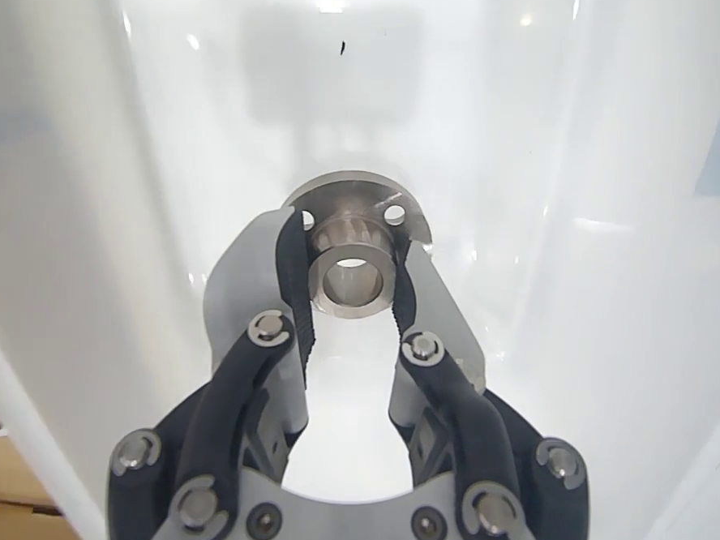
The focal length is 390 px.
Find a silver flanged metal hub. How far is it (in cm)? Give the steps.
Location: (359, 212)
Edges: (344, 171), (383, 309)
Size in the image = √((383 - 344)² + (309 - 171)²) = 143 px
Real size ≈ 4.9 cm
Distance = focal length × real size / size in the image = 390 × 4.9 / 143 = 13.4 cm
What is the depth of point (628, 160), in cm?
16.3
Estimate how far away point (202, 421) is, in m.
0.07
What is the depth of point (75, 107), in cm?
15.4
